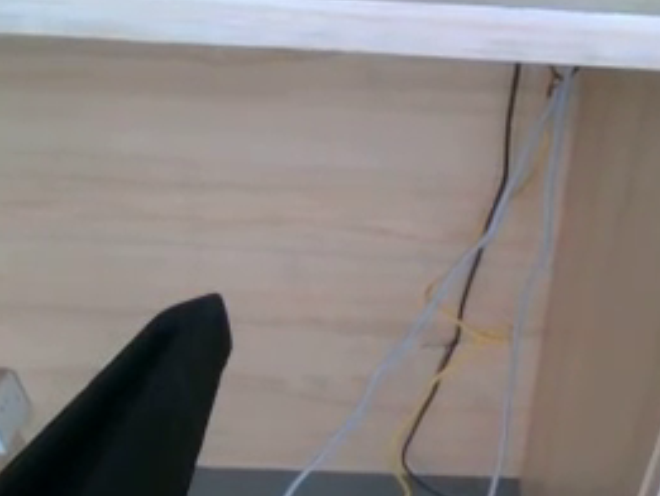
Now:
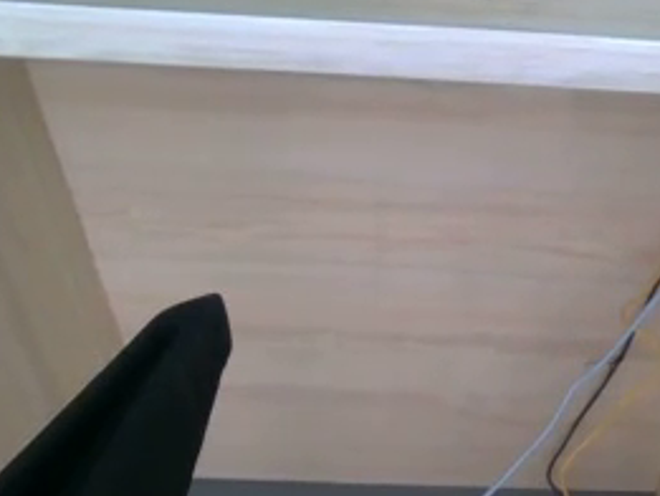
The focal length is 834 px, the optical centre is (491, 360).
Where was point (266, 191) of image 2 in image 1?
[65, 168]
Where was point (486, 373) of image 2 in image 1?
[323, 354]
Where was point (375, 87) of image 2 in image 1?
[150, 61]
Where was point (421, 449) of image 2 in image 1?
[274, 431]
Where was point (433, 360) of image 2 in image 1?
[267, 341]
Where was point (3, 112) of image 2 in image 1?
out of view
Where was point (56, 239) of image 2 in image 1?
out of view
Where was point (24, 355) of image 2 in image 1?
out of view
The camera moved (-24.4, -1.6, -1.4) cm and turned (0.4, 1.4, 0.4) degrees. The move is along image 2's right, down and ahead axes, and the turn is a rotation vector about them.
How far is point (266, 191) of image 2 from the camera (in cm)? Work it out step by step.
Match in image 1: (65, 168)
Lens distortion: small
With the camera's turn undone = (65, 168) rotated by (-0.4, -1.4, -0.4) degrees = (38, 175)
Disparity in x = 38 - 266 = -228 px
Pixels from centre = 38 - 491 = -453 px
Depth = (focal length * move right - pixels from centre * move ahead) / disparity = (834 * (-24.4) - (-453) * (-1.4)) / (-228) = (-20349.6 - 634.2) / (-228) = -20983.8 / (-228) = 92.0 cm
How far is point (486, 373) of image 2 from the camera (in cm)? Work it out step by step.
Match in image 1: (323, 354)
Lens distortion: small
With the camera's turn undone = (323, 354) rotated by (-0.4, -1.4, -0.4) degrees = (302, 361)
Disparity in x = 302 - 486 = -184 px
Pixels from centre = 302 - 491 = -189 px
Depth = (focal length * move right - pixels from centre * move ahead) / disparity = (834 * (-24.4) - (-189) * (-1.4)) / (-184) = (-20349.6 - 264.6) / (-184) = -20614.2 / (-184) = 112.0 cm
